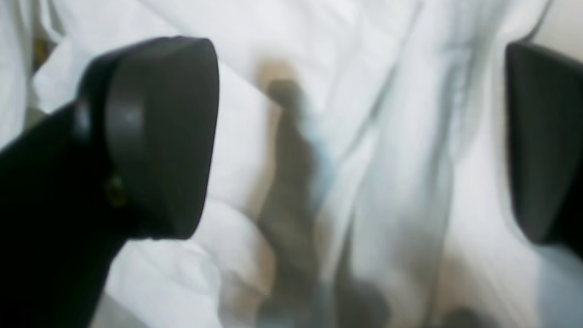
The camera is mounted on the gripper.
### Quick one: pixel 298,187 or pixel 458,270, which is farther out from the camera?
pixel 298,187

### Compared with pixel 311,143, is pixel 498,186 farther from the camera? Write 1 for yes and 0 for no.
0

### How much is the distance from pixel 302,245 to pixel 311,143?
about 1.3 inches

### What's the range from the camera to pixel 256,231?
about 6.4 inches

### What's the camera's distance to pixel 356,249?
about 5.8 inches

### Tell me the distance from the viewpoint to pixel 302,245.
about 6.2 inches

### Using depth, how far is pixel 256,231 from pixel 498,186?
about 3.2 inches

